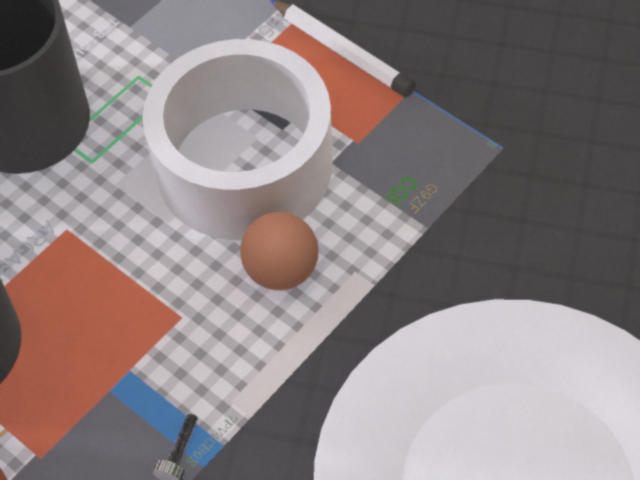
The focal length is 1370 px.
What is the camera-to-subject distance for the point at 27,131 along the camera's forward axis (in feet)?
2.355

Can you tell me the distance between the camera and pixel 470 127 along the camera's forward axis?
2.474ft

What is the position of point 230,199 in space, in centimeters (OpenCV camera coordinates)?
(-4.5, -2.0, 68.7)

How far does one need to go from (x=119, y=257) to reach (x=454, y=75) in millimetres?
216

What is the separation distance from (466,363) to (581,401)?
0.190ft

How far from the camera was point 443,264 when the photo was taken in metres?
0.709

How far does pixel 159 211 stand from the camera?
731mm

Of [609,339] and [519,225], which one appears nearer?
[609,339]

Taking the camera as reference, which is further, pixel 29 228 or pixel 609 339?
pixel 29 228

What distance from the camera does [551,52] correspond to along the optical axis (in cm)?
78.1

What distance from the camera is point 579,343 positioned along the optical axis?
0.669 metres

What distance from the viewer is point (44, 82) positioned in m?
0.698

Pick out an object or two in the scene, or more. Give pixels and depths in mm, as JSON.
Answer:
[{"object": "ball", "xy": [279, 251], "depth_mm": 672}]

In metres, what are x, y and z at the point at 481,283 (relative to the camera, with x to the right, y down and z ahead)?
(0.083, 0.022, 0.702)

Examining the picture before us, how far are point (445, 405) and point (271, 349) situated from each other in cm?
9.2

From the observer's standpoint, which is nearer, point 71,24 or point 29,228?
point 29,228

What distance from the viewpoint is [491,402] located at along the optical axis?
662mm

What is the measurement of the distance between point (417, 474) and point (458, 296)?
101 millimetres
